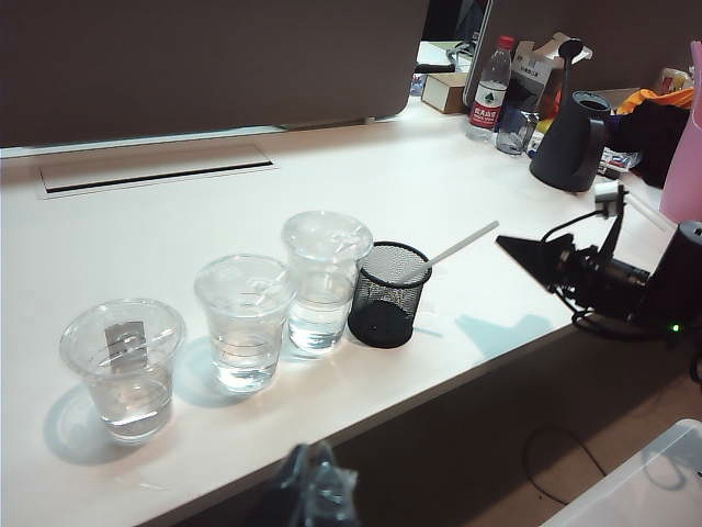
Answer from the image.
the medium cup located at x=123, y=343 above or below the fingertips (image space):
Above
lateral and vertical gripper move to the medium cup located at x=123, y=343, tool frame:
Left: 0.196 m, down: 0.186 m
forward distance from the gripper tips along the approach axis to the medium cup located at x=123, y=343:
0.274 m
